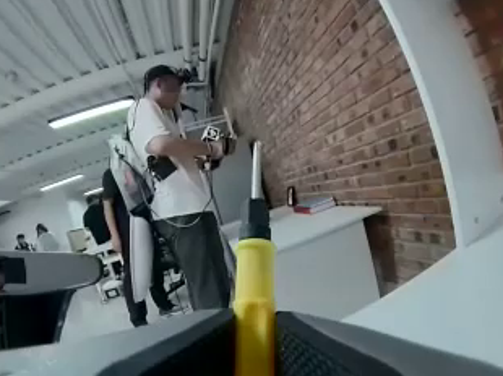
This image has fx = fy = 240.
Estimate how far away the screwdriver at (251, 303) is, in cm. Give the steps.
True span ≈ 1.8 cm
Edge pixels: (234, 303), (275, 303)
Apparent span = 275 - 234 = 41 px
Depth = focal length × true span / apparent span = 240 × 1.8 / 41 = 10.5 cm
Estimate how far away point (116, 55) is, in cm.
231.9
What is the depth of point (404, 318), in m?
0.27
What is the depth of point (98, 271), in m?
0.17
